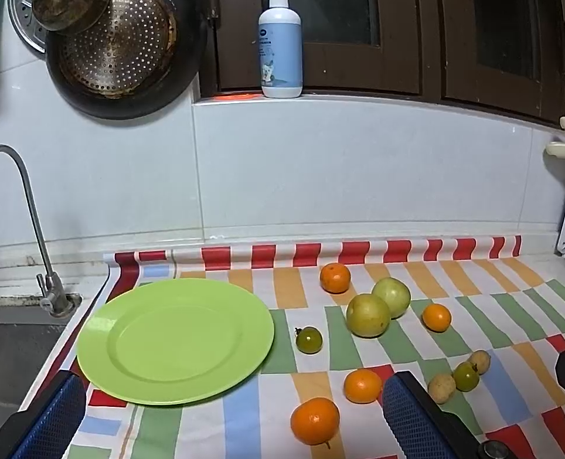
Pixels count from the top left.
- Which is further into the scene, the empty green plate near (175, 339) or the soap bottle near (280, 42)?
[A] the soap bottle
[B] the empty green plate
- A
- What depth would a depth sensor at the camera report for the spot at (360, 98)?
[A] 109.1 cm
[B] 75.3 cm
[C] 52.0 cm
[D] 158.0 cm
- C
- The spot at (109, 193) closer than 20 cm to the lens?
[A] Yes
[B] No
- B
